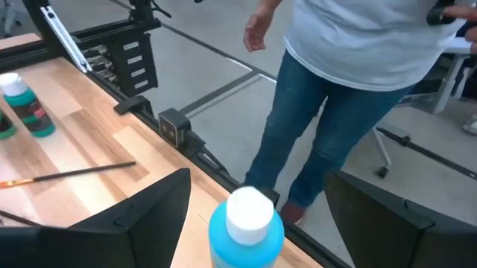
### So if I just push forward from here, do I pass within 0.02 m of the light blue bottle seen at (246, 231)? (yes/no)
No

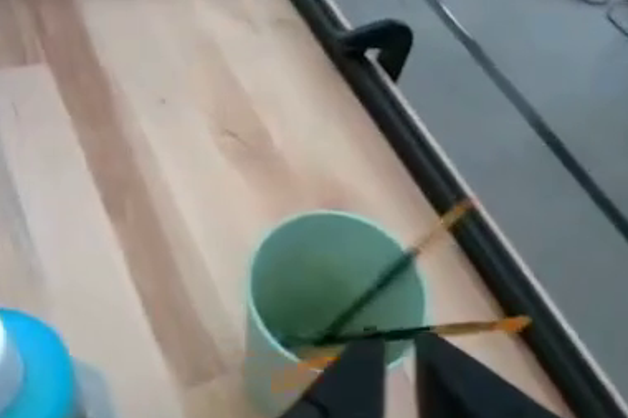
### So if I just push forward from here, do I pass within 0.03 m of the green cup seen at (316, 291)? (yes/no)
No

